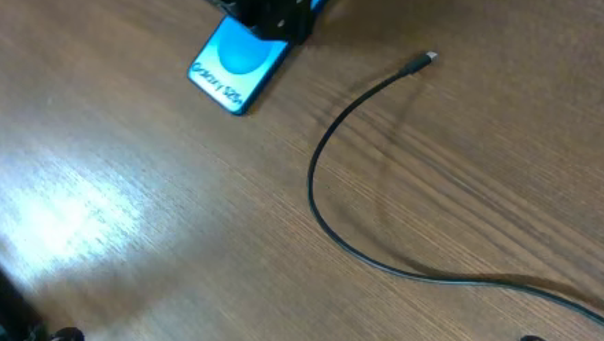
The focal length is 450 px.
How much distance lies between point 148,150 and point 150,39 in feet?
0.38

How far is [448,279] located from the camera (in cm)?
30.6

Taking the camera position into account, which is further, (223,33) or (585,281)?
(223,33)

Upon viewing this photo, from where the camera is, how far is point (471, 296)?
0.30 m

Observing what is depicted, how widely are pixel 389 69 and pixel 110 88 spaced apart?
0.946 feet

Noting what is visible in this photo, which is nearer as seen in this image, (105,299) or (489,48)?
(489,48)

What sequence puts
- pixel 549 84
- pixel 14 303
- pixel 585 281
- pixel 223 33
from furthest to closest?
pixel 14 303 → pixel 223 33 → pixel 549 84 → pixel 585 281

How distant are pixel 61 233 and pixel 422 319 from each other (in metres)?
0.36

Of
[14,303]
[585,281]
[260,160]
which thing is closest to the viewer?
[585,281]

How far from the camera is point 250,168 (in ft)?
1.26

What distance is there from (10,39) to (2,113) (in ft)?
0.31

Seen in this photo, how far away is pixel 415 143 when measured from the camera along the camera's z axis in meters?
0.33

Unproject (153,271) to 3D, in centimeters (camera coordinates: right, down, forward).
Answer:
(-13.6, 9.2, 40.2)

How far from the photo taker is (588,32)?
30.5 cm

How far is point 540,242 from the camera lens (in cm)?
29.0

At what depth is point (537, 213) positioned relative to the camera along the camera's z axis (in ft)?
0.96

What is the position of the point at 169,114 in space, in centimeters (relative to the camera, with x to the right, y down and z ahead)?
(-12.6, -5.3, 42.8)

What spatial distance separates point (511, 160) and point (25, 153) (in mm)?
491

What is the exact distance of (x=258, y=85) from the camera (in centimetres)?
38.8

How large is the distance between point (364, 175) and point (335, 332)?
120mm

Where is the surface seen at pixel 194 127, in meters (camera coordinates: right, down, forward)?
(-0.099, -0.039, 0.414)

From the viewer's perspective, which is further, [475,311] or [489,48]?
[489,48]

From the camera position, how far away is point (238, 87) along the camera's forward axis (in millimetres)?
393
